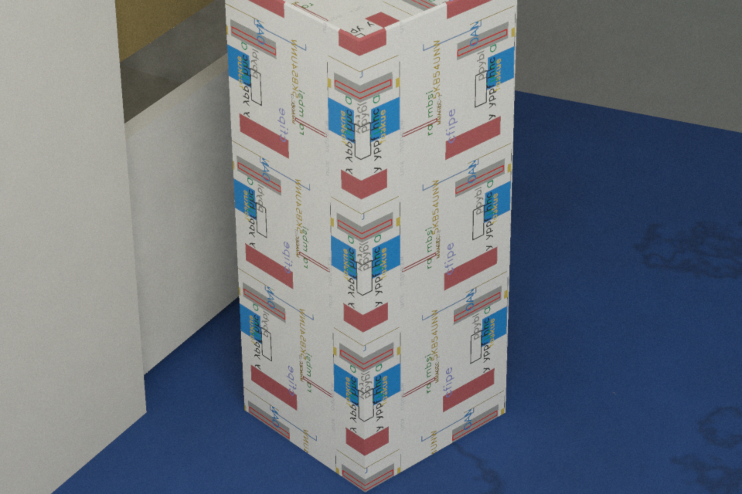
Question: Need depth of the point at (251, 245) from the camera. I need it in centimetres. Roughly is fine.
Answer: roughly 82 cm

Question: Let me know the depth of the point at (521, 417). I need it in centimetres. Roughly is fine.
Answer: roughly 86 cm

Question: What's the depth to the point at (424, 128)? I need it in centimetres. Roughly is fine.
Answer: roughly 76 cm

